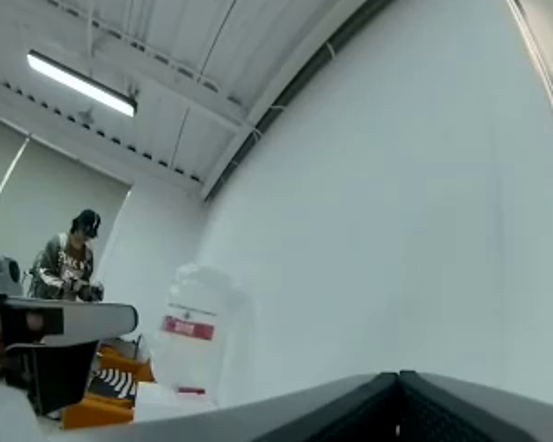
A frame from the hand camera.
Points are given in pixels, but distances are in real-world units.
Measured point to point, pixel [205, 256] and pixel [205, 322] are 167 cm apart.
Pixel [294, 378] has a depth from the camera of 59 cm.
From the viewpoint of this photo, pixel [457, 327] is 27 cm away.
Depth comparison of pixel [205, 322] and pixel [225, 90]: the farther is pixel [225, 90].
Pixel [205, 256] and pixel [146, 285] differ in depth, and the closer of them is pixel [205, 256].
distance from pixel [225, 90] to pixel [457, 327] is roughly 261 cm
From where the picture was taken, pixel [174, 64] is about 235 cm away.
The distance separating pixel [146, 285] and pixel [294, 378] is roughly 354 cm.
